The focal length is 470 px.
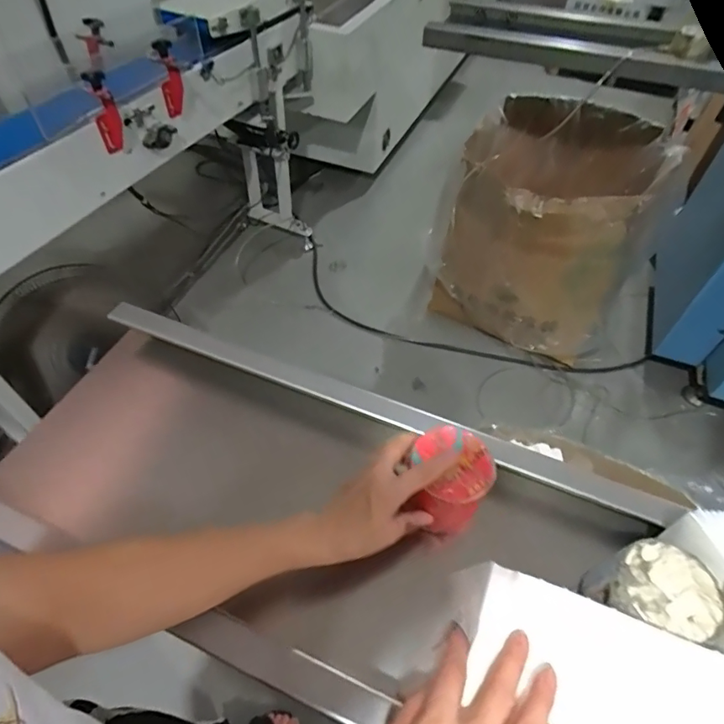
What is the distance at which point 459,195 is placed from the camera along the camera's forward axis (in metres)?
1.469

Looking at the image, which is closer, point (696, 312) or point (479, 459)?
point (479, 459)

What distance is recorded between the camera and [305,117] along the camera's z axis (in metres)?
2.125

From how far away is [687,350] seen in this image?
5.296ft

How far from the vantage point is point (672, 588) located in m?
0.408

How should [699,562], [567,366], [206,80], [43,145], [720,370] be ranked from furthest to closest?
[567,366] → [720,370] → [206,80] → [43,145] → [699,562]

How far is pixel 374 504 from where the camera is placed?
43.4cm

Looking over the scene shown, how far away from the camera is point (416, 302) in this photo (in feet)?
6.520

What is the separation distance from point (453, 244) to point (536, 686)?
142.1cm

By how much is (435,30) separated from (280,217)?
1.137 m

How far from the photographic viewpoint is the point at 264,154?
6.263 feet

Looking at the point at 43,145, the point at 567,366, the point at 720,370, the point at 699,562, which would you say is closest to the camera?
the point at 699,562

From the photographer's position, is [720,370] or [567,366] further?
[567,366]

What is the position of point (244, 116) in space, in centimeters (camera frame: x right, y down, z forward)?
(-40.2, -84.2, 162.5)

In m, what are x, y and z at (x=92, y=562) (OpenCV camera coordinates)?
(-0.207, 0.154, 0.364)

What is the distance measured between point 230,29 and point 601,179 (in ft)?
4.483

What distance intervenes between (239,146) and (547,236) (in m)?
1.288

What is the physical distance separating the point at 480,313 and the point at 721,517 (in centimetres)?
133.3

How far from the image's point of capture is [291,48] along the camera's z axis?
5.713 feet

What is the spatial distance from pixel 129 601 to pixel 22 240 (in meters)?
0.962

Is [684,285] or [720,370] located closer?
[720,370]

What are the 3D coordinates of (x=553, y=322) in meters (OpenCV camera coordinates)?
(0.652, -0.133, 1.616)

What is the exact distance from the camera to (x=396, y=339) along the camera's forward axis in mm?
1879
